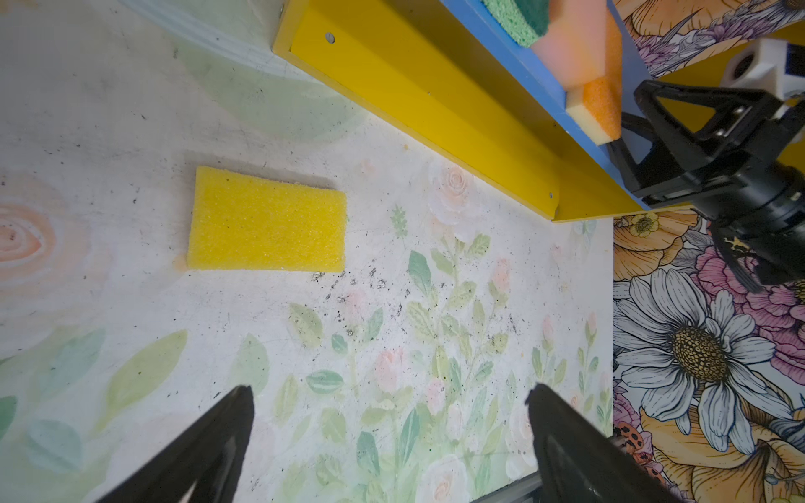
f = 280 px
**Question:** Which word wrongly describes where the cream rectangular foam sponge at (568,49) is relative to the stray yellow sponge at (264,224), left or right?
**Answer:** left

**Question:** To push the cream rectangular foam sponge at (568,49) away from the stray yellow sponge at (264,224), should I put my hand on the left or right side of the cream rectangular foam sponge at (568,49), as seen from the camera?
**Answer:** left

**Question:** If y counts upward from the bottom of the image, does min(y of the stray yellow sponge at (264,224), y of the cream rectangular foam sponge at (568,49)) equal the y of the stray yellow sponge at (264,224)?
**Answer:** yes

